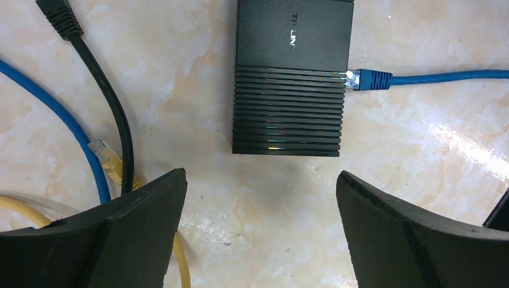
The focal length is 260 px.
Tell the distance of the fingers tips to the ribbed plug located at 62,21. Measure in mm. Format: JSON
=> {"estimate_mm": 141}
